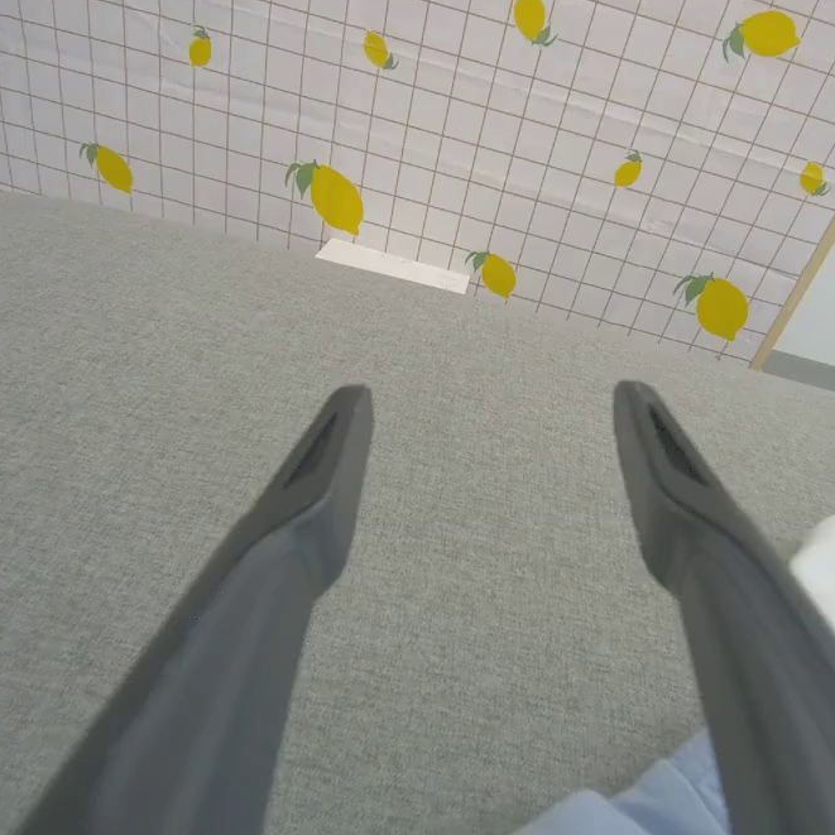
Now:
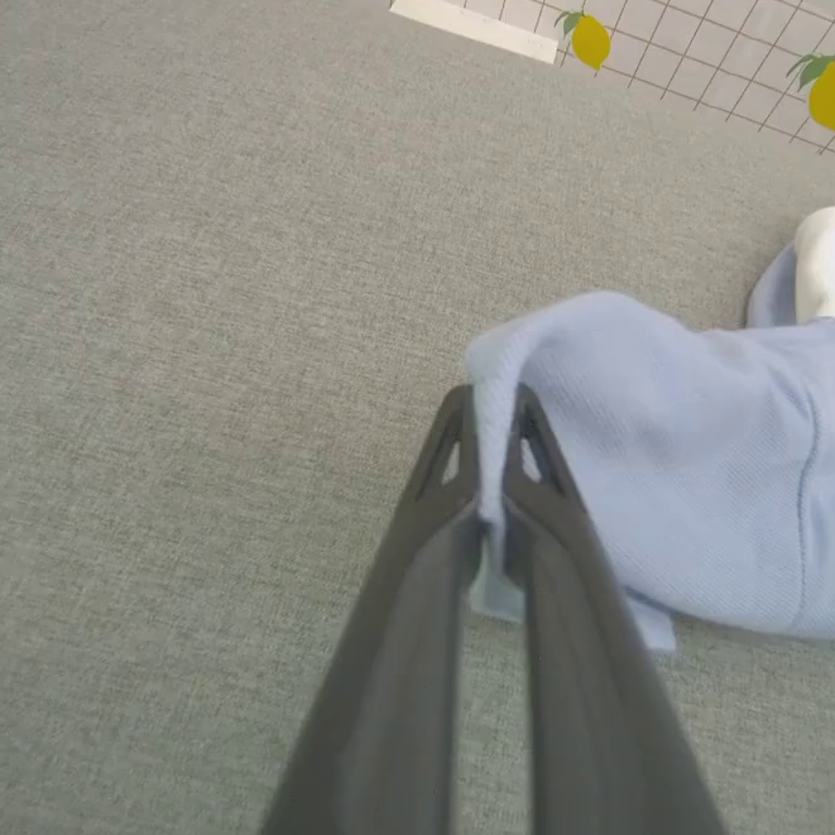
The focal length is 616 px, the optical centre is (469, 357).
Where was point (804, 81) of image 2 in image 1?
[689, 297]
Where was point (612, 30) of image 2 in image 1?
[515, 265]
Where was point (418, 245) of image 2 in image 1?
[244, 434]
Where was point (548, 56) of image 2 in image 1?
[460, 287]
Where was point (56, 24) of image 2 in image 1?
out of view
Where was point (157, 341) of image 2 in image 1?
out of view
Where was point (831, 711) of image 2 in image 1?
out of view
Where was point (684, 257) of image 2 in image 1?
[519, 437]
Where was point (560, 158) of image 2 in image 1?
[407, 356]
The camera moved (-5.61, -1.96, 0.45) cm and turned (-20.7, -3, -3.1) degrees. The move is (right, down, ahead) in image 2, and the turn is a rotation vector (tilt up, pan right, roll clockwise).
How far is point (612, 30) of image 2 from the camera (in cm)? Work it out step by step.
Same point in image 1: (515, 265)
Lens distortion: small
With the camera's turn undone = (515, 265) rotated by (20.7, 3, 3.1) degrees = (568, 16)
Parallax in x = 568 - 612 = -44 px
Pixels from centre = 568 - 469 = 99 px
Depth = (focal length × move right - pixels from centre × move ahead) / parallax = (616 × (-5.61) - 99 × 0.45) / (-44) = (-3455.76 - 44.55) / (-44) = -3500.31 / (-44) = 79.6 cm
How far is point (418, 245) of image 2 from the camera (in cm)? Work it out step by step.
Same point in image 1: (244, 434)
Lens distortion: small
With the camera's turn undone = (244, 434) rotated by (20.7, 3, 3.1) degrees = (278, 197)
Parallax in x = 278 - 418 = -140 px
Pixels from centre = 278 - 469 = -191 px
Depth = (focal length × move right - pixels from centre × move ahead) / parallax = (616 × (-5.61) - (-191) × 0.45) / (-140) = (-3455.76 - (-85.95)) / (-140) = -3369.81 / (-140) = 24.1 cm
